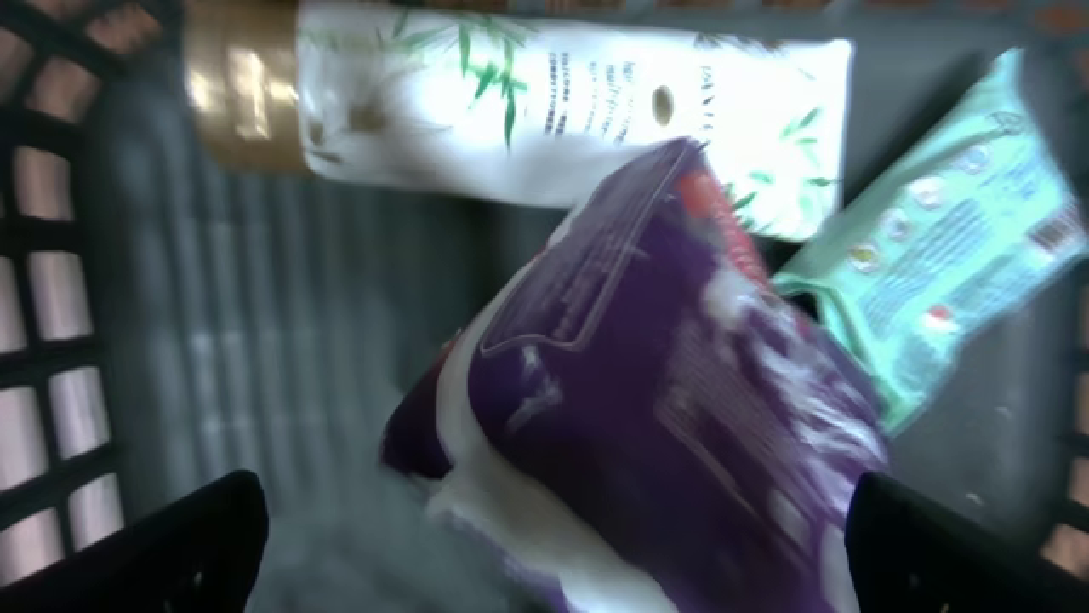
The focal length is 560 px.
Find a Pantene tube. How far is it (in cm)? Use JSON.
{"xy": [478, 104], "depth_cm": 15.2}
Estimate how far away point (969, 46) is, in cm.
21.1
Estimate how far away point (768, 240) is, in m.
0.208
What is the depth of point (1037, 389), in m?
0.233
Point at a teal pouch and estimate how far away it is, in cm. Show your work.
Pixel: (955, 237)
Opposite edges: (887, 172), (1015, 306)
Size in pixels = √((1015 − 887)² + (306 − 172)²) = 185 px
Actual size ≈ 7.1 cm
Distance from the camera = focal length × actual size ÷ size in pixels = 560 × 7.1 ÷ 185 = 21.5 cm
